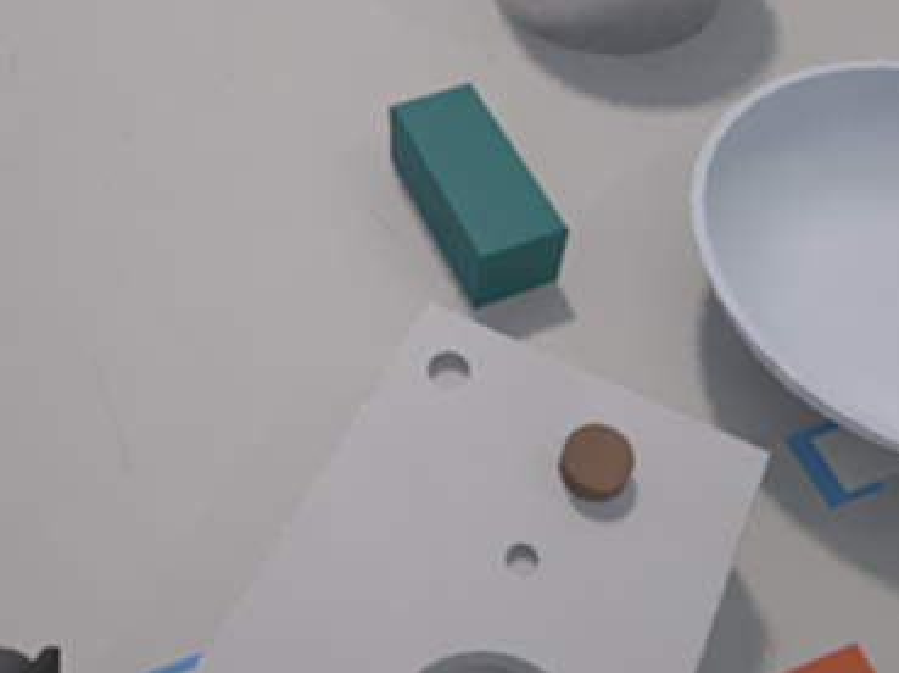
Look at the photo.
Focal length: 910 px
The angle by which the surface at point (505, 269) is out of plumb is 0 degrees.
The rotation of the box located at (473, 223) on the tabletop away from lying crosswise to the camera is 66 degrees.
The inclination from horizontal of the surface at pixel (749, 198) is 45 degrees.
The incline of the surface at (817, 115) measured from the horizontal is 57 degrees.
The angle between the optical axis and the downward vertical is 32 degrees.
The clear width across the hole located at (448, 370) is 1 centimetre.
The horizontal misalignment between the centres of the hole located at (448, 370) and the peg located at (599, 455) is 4 centimetres.
